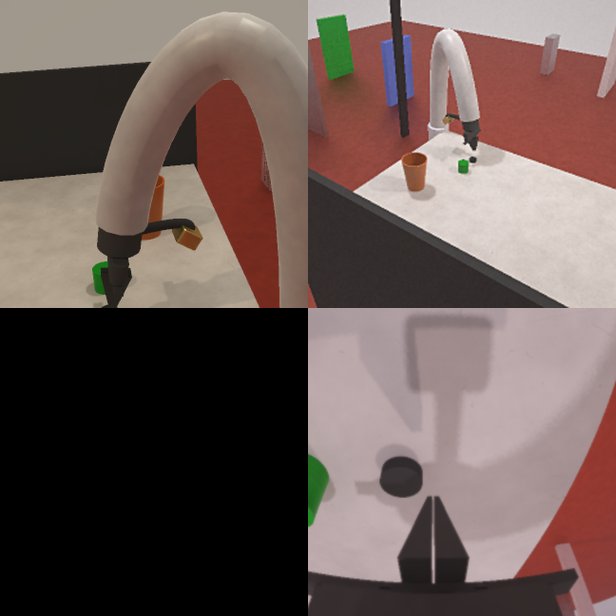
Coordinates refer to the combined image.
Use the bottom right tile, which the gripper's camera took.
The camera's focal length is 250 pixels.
Gripper aimed at the cap, within 0.01 m?
=> Nope.
Still short of the cap after the jaws advance 0.01 m straight ahead?
=> Yep.
